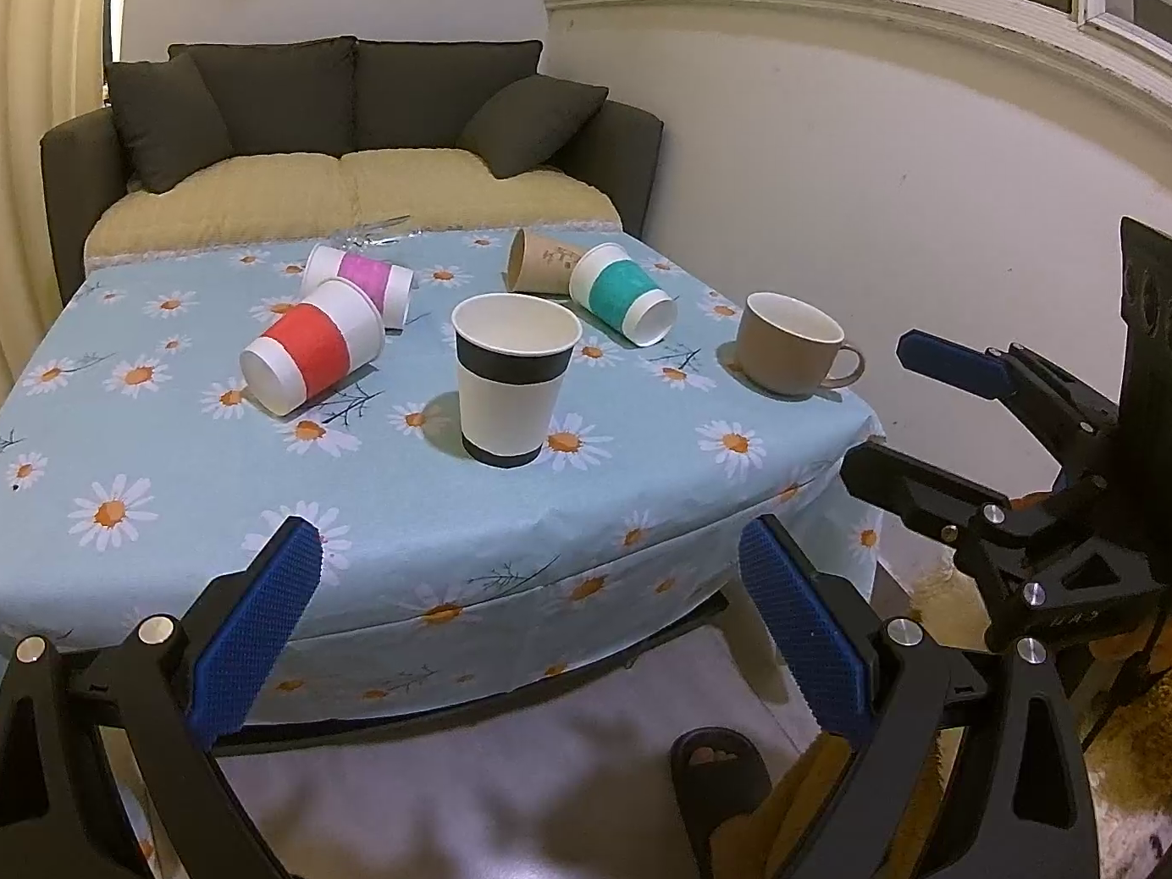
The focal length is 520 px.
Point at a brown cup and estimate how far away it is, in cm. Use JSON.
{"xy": [542, 261], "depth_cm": 52.1}
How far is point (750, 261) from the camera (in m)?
0.939
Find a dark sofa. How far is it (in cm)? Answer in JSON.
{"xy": [351, 140], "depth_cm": 129.0}
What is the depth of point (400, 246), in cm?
63.8
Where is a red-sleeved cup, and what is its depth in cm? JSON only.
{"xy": [316, 358], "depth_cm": 32.9}
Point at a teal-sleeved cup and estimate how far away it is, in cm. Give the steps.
Pixel: (622, 295)
Endpoints: (578, 261), (671, 328)
Size in pixels = sqrt((671 - 578)^2 + (328 - 261)^2) = 115 px
True size ≈ 11.0 cm
Distance from the camera = focal length * true size / size in pixels = 520 * 11.0 / 115 = 49.7 cm
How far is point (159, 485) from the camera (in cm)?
25.9
